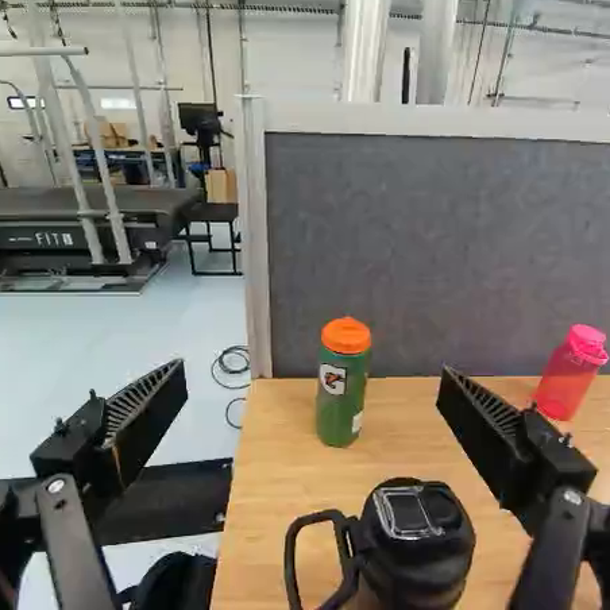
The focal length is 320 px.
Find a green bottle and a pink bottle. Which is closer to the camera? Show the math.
Green bottle: pixel (340, 393), depth ≈ 45.6 cm
Pink bottle: pixel (574, 371), depth ≈ 52.7 cm
Compare the depths: 45.6 < 52.7
Closer: green bottle
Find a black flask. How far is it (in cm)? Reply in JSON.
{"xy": [408, 543], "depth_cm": 17.7}
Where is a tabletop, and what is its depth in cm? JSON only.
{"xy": [271, 529], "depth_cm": 40.1}
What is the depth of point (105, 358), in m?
1.747
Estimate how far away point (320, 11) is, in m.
4.320
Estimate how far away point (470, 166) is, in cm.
51.6
